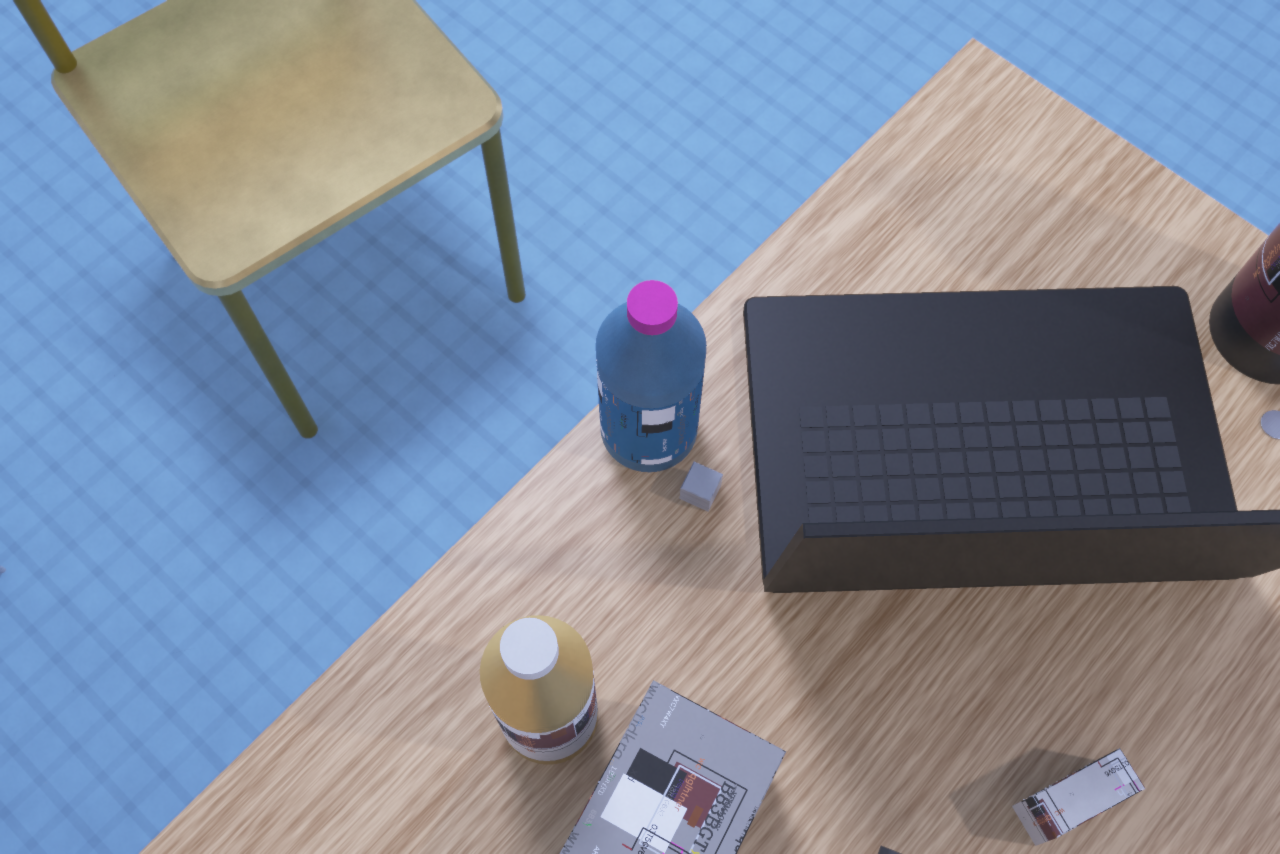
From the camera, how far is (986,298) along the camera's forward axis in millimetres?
960

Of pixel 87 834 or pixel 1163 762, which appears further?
pixel 87 834

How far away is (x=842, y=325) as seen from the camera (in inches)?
37.41

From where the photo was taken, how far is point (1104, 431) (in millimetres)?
916

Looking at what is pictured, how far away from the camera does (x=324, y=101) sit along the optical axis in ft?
5.30

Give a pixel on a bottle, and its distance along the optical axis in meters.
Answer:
[541,688], 0.698 meters

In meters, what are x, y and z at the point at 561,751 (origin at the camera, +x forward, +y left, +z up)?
(0.799, 0.048, -0.200)

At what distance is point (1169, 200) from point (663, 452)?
0.46 meters

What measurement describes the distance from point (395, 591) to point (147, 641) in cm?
34.7

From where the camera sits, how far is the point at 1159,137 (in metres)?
2.15

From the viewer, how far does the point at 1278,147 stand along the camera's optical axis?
2.15 meters

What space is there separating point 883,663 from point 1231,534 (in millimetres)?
244

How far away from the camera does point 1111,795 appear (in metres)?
0.78

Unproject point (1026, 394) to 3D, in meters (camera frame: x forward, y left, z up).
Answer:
(0.928, -0.276, 0.023)

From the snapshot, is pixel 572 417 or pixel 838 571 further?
pixel 572 417

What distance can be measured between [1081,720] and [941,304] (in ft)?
1.02

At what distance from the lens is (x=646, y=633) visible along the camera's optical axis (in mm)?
870

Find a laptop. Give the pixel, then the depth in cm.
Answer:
(990,442), 91.3 cm

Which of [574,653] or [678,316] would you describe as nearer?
[574,653]
